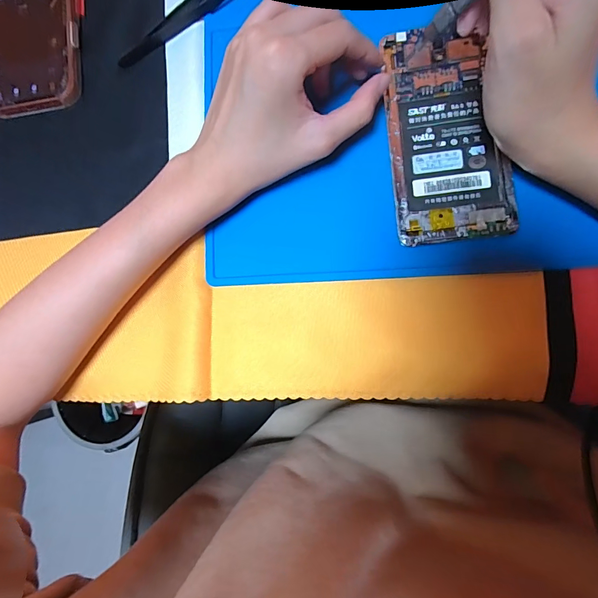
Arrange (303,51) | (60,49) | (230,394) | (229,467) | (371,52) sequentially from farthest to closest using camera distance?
(229,467)
(60,49)
(230,394)
(371,52)
(303,51)

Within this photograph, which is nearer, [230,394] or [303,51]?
[303,51]

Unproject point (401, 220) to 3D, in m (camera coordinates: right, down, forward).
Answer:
(0.065, -0.050, 0.231)

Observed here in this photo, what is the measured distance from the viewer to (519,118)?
0.180 m

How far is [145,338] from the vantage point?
0.848 feet

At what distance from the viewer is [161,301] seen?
0.847 feet

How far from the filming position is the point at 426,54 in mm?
234

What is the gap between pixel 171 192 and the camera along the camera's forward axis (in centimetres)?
22.3

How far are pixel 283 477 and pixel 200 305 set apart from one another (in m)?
0.137

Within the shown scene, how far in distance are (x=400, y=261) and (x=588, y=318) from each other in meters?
0.113

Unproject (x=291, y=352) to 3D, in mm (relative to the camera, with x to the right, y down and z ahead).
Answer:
(-5, 36, 247)

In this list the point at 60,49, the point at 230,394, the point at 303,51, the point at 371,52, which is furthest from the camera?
the point at 60,49

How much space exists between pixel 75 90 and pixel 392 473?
0.405 m

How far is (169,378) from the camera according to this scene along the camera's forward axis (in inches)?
9.84

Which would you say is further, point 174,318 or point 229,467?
point 229,467

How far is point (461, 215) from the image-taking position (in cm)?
22.7

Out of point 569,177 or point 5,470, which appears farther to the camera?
point 5,470

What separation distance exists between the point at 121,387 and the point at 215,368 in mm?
72

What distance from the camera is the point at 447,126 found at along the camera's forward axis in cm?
23.3

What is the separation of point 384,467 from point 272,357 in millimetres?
159

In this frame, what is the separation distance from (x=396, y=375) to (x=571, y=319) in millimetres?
107

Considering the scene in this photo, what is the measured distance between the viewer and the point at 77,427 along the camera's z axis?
807mm

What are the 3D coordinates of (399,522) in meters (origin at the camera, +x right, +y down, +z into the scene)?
(0.075, 0.168, 0.275)
